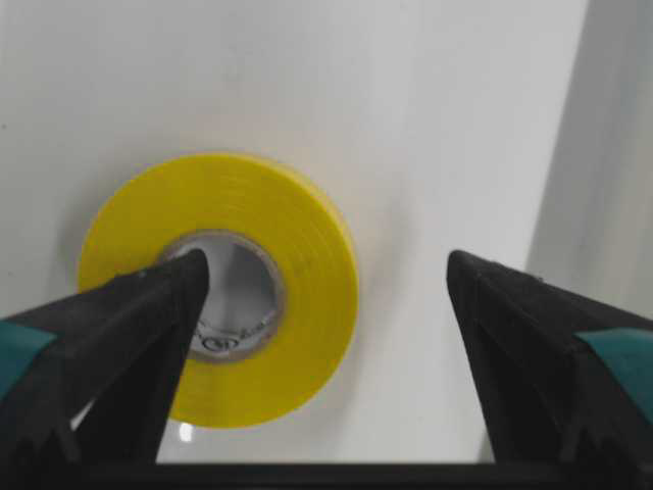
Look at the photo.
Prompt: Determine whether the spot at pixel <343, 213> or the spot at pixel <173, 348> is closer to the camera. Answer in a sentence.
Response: I'd say the spot at pixel <173, 348>.

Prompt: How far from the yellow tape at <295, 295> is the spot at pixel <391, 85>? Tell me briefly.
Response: Just about 6.0 centimetres.

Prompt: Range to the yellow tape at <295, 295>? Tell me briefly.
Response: Roughly 16.4 centimetres.

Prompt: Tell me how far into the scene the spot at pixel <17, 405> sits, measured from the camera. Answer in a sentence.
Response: It's about 7.2 centimetres away.

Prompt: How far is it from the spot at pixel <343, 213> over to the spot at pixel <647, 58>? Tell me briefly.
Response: About 8.7 centimetres apart.

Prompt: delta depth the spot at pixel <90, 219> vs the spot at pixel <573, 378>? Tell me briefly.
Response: About 9.5 centimetres.

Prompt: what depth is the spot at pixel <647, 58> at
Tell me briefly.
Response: Close to 16.4 centimetres.

